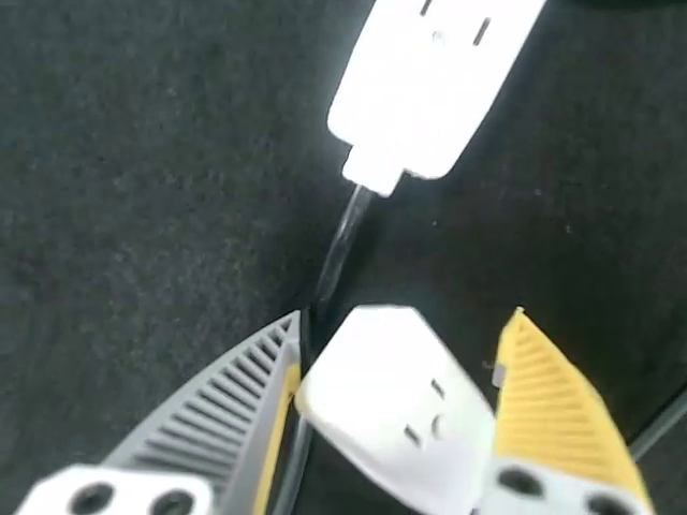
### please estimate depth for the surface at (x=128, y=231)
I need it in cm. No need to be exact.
11 cm.

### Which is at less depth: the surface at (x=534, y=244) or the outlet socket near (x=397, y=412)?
The outlet socket near (x=397, y=412).

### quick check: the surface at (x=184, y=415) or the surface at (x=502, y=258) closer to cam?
The surface at (x=184, y=415).

